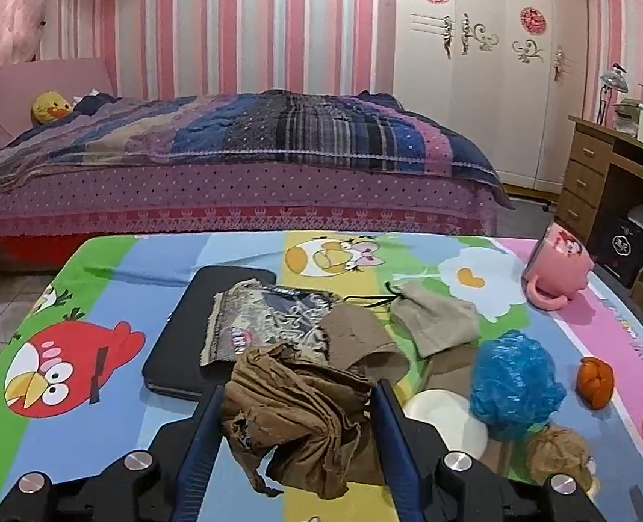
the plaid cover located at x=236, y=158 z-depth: 1023 millimetres
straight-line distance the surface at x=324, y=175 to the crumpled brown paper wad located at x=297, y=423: 997 millimetres
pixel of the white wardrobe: x=483, y=56
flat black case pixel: x=182, y=350
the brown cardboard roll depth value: No brown cardboard roll in view
